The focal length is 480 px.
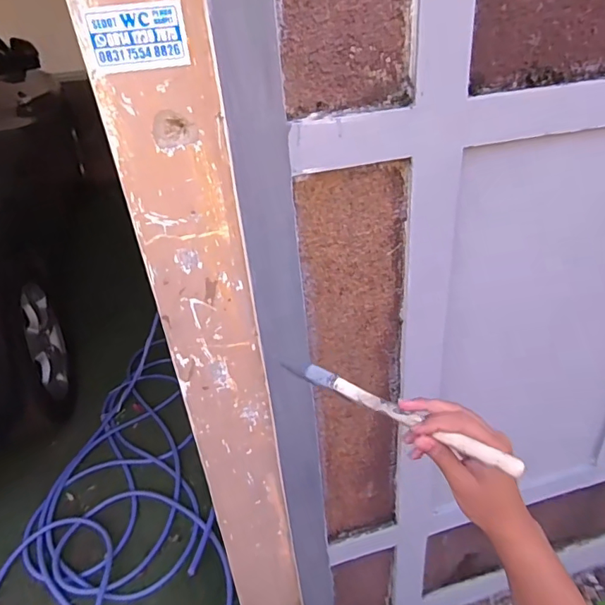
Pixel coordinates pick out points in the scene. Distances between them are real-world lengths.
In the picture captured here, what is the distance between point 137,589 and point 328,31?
1479 mm

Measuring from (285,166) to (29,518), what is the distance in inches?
62.10

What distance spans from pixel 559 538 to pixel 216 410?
4.061 feet

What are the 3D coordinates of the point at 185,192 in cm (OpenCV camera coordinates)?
(-14.1, -13.3, 58.4)

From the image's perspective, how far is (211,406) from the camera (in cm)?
76.3

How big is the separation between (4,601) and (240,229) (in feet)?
4.76

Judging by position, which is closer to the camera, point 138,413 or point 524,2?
point 524,2

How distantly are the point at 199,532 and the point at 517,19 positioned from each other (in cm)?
148.7

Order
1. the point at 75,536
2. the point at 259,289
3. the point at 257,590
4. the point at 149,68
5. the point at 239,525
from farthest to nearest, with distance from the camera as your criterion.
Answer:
the point at 75,536, the point at 257,590, the point at 239,525, the point at 259,289, the point at 149,68

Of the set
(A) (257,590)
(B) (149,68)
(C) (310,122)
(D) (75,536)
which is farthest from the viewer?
(D) (75,536)

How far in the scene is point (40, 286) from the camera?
1910mm

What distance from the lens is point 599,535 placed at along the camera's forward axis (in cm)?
142.8

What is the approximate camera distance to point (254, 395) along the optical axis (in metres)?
0.77

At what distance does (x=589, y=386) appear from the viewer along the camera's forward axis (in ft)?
3.40

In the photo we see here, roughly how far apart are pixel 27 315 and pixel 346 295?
147.2 centimetres

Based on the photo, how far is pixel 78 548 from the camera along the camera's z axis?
4.924ft

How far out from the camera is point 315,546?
100.3cm

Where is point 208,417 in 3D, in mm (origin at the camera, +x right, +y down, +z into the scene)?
(-151, 183, 771)

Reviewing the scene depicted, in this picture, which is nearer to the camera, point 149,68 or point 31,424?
point 149,68

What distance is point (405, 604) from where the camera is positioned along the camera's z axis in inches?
51.83

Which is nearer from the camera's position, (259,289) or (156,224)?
(156,224)

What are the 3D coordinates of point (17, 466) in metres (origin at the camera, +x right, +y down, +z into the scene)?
(-0.923, 0.532, 1.562)

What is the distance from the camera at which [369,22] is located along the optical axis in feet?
1.77
